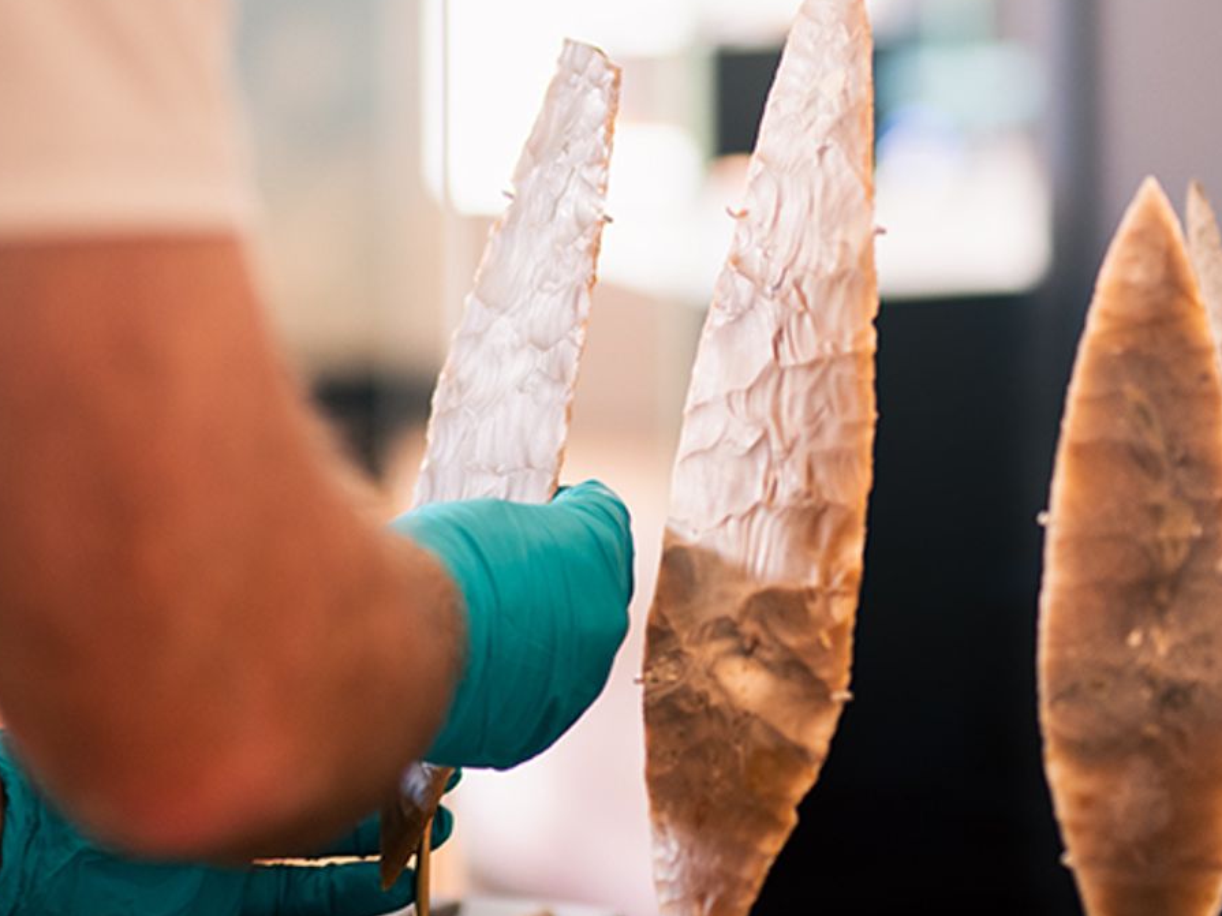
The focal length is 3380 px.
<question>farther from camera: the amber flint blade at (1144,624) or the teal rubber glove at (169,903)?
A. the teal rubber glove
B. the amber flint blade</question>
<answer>A. the teal rubber glove</answer>
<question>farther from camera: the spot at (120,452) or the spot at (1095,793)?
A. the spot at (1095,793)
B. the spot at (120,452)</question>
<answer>A. the spot at (1095,793)</answer>
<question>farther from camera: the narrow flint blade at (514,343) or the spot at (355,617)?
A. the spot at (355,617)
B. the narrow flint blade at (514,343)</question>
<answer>B. the narrow flint blade at (514,343)</answer>
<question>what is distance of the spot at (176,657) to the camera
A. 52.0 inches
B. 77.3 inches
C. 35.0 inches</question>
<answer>C. 35.0 inches</answer>
